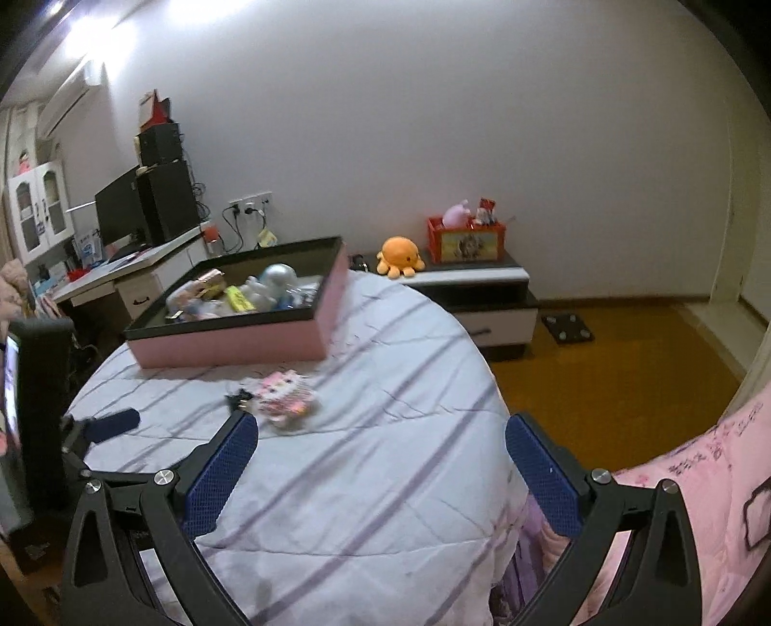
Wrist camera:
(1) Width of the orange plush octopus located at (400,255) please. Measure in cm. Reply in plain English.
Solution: From the image, the width of the orange plush octopus located at (400,255) is estimated at 17.6 centimetres.
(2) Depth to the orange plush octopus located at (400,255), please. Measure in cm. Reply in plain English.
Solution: Relative to the camera, the orange plush octopus located at (400,255) sits at a depth of 113.3 centimetres.
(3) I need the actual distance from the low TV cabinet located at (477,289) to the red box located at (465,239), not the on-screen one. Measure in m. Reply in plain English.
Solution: The vector from the low TV cabinet located at (477,289) to the red box located at (465,239) has a length of 0.224 metres.
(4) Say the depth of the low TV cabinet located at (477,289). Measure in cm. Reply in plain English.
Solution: Relative to the camera, the low TV cabinet located at (477,289) sits at a depth of 113.5 centimetres.
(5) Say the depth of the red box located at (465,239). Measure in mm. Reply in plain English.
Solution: The range from the camera to the red box located at (465,239) is 1169 millimetres.
